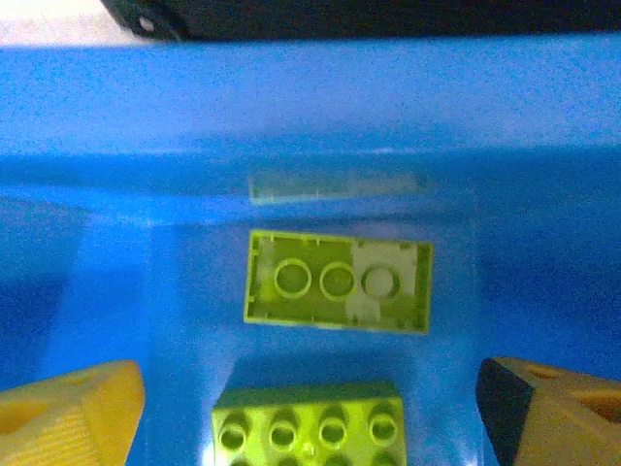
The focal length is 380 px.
depth of the point at <131, 364>: 9.2 cm
deeper object, the point at <112, 450> vs the point at <29, 437>: The point at <112, 450>
the point at <62, 449> camera distance: 6.7 cm
the point at <101, 408> camera range: 7.8 cm
Euclidean distance the point at <101, 408> to the point at <131, 364>: 1.4 cm
